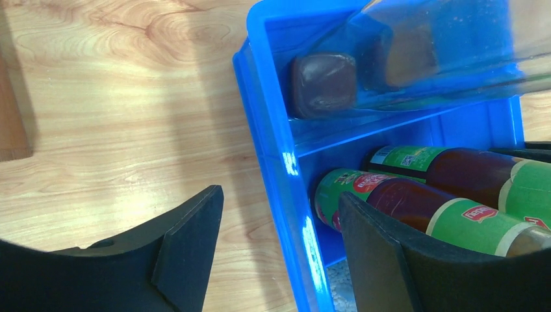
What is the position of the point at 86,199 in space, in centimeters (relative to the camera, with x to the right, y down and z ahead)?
(-14.4, 3.0, 20.6)

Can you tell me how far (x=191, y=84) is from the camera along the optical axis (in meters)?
0.222

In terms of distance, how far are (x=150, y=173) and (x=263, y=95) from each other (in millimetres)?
121

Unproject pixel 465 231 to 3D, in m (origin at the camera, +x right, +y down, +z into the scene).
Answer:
(0.089, 0.035, 0.133)

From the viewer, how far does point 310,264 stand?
0.549 feet

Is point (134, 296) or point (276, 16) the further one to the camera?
point (276, 16)

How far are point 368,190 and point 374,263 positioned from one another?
108 millimetres

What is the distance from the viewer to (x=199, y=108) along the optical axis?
225 millimetres

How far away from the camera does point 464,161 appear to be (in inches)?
7.58

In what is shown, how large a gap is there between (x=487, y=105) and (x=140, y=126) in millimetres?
277

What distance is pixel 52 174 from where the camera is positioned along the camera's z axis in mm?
198

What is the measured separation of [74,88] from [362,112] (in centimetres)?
22.0

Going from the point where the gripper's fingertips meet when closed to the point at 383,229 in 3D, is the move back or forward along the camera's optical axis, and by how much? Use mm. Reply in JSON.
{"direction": "back", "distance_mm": 61}

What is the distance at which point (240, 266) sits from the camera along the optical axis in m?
0.246

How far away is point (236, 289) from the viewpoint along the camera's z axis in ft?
0.810

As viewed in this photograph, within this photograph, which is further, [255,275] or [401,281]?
[255,275]

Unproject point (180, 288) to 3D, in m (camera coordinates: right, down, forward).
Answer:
(-0.032, 0.042, 0.090)

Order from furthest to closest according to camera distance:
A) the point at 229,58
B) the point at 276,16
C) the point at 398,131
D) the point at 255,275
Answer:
the point at 398,131 → the point at 255,275 → the point at 229,58 → the point at 276,16

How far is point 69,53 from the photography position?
0.641 ft

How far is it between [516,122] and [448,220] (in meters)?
0.135

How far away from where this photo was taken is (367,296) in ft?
0.320

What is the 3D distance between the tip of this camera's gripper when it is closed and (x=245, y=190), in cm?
9.8

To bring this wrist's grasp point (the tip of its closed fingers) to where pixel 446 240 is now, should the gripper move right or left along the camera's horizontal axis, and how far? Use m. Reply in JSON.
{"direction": "right", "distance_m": 0.082}

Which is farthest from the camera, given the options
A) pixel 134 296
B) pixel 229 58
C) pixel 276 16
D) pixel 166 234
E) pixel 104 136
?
pixel 229 58

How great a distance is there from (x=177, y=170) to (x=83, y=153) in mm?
67

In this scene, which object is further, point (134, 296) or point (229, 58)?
point (229, 58)

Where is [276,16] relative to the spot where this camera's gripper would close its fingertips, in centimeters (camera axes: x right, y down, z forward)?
(-0.1, -9.7, 0.4)
